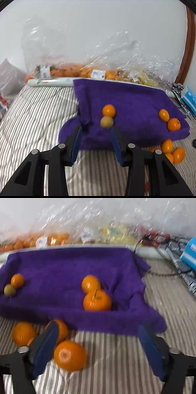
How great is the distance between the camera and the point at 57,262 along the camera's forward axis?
1.112 feet

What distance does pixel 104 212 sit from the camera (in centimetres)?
35.5

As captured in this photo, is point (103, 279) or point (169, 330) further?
point (103, 279)

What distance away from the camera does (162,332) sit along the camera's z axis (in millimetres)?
191

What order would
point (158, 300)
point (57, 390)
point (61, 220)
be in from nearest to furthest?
point (57, 390) → point (158, 300) → point (61, 220)

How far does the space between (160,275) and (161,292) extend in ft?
0.198

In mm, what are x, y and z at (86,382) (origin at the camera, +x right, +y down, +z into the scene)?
(-15, 114, 148)

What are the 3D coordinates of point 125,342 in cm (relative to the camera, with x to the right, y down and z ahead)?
(4.1, 7.0, 18.8)

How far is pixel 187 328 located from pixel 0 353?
32.7cm

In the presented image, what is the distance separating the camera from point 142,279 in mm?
284

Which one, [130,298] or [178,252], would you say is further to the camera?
[178,252]

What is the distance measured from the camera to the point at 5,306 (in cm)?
19.9

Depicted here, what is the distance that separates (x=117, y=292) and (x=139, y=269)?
0.301 feet

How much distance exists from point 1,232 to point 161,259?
1.882 feet

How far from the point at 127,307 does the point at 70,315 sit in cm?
9.4

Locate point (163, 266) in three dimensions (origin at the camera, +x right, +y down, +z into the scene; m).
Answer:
(0.175, -0.078, 0.319)

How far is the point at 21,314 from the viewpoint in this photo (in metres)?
0.202

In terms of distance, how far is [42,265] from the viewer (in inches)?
13.12

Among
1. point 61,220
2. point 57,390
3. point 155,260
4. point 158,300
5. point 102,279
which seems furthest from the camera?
point 61,220

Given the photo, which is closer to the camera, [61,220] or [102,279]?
[102,279]

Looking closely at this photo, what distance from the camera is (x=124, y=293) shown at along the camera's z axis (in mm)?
235

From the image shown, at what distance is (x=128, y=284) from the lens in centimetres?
23.0

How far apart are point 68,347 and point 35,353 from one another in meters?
0.090
